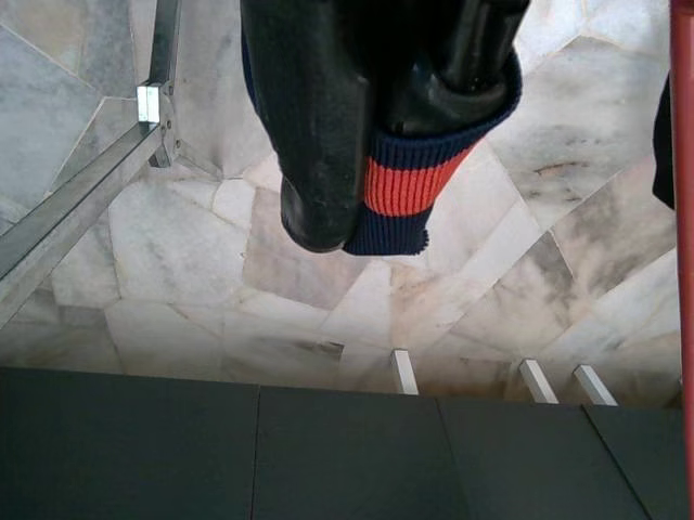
- Compute the depth of pixel column 164, row 85 in camera coordinates.
[A] 792 millimetres
[B] 256 millimetres
[C] 451 millimetres
- C
- Compute the depth of pixel column 229, row 208 in camera coordinates.
[A] 836 millimetres
[B] 2070 millimetres
[C] 1315 millimetres
[D] 531 millimetres
- A
- Compute the depth of pixel column 213, row 59 in camera coordinates.
[A] 675 millimetres
[B] 103 millimetres
[C] 361 millimetres
[D] 193 millimetres
- A
